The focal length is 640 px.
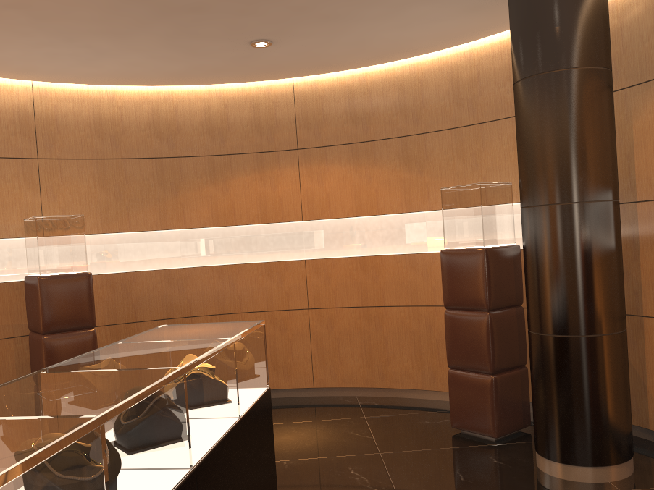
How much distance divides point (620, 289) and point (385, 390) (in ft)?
9.76

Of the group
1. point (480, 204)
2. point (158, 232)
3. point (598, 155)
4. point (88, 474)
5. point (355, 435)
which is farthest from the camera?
point (158, 232)

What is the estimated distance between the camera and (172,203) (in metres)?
6.61

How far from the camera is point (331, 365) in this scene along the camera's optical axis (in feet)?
21.8

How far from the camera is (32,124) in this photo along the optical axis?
6044mm

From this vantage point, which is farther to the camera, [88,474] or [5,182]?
[5,182]

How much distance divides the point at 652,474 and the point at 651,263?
56.7 inches

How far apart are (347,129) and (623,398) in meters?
3.65

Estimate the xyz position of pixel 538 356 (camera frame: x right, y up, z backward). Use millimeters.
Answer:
(1395, -737, -4265)

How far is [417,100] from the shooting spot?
6.22 metres

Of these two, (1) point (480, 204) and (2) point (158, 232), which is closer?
(1) point (480, 204)

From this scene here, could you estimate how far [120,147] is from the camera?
6.45 metres

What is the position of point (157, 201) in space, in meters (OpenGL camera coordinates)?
(-1.74, 0.45, -6.57)

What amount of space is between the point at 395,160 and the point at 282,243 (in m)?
1.45

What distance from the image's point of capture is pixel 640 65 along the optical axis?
4.61 meters

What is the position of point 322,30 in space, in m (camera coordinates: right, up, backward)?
(-0.04, 1.71, -5.14)

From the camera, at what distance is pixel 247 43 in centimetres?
534

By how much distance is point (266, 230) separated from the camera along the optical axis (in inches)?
265

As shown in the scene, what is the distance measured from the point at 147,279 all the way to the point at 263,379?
347cm

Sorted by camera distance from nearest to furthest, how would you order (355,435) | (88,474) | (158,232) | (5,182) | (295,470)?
(88,474)
(295,470)
(355,435)
(5,182)
(158,232)

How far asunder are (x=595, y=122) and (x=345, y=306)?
10.7ft

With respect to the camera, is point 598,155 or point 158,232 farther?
point 158,232

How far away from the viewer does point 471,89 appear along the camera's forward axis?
19.3 ft
